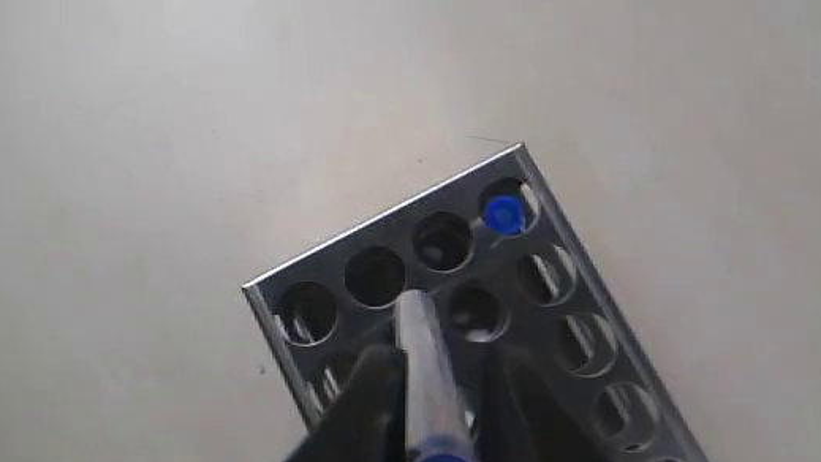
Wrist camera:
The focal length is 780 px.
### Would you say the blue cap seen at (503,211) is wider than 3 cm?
No

